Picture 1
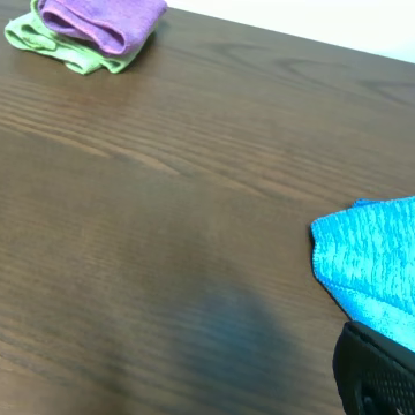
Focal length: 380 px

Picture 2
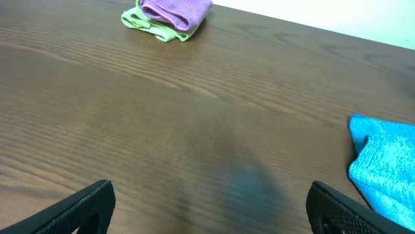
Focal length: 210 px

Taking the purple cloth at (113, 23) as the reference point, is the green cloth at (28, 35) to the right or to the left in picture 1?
Left.
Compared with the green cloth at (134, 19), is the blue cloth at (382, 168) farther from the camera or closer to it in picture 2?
Closer.
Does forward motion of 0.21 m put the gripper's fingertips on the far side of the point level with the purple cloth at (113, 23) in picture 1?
No.
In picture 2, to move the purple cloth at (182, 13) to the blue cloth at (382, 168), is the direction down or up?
Down.
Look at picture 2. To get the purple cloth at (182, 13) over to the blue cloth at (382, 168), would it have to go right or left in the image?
Right.
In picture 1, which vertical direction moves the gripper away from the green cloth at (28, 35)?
Down.
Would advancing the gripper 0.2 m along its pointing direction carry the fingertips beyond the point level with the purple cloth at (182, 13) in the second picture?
No.
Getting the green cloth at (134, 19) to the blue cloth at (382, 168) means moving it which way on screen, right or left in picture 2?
Right.
